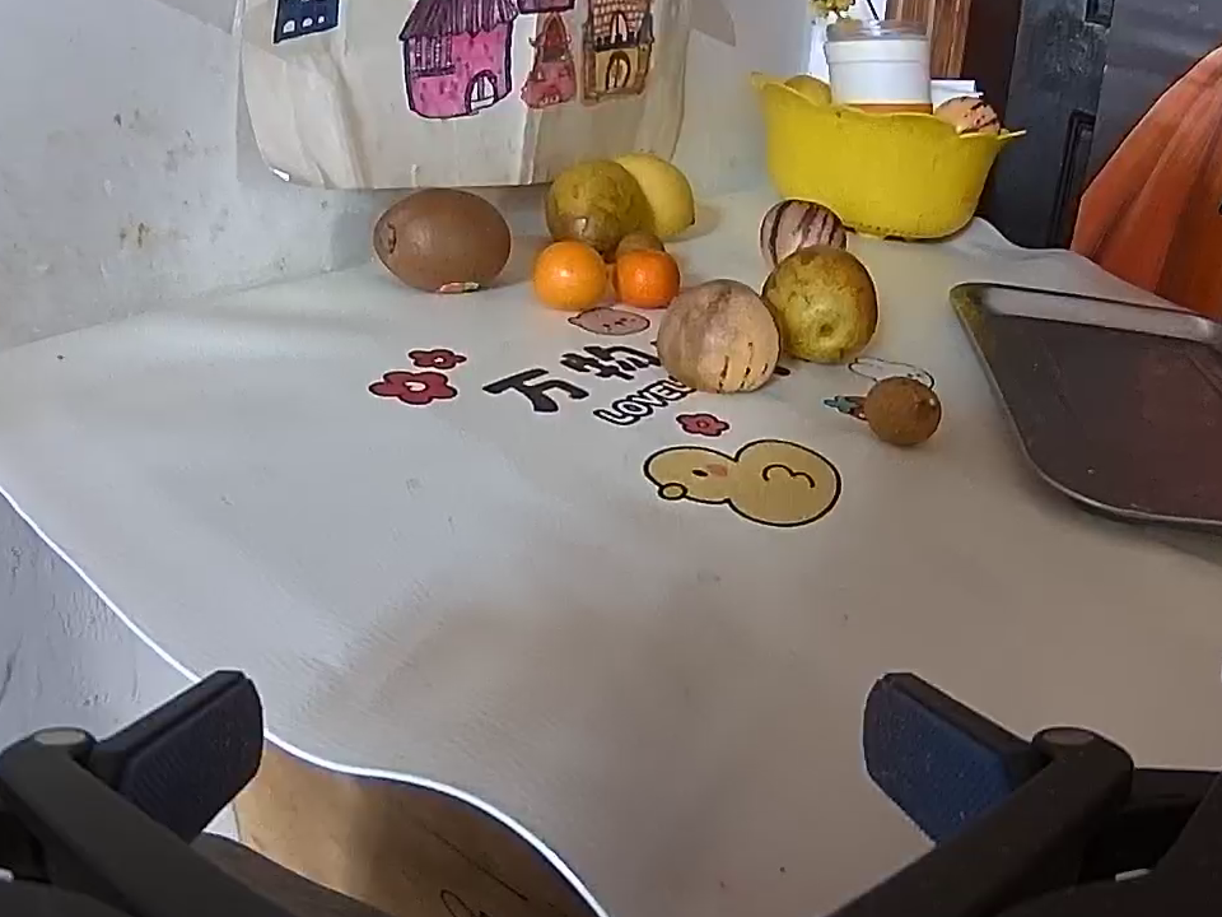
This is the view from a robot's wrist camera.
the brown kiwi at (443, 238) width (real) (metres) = 0.065
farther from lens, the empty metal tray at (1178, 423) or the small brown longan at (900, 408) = empty metal tray
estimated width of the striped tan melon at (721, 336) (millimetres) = 47
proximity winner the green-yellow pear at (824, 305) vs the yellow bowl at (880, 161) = green-yellow pear
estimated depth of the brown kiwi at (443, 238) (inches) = 16.5
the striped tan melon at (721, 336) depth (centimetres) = 34.6
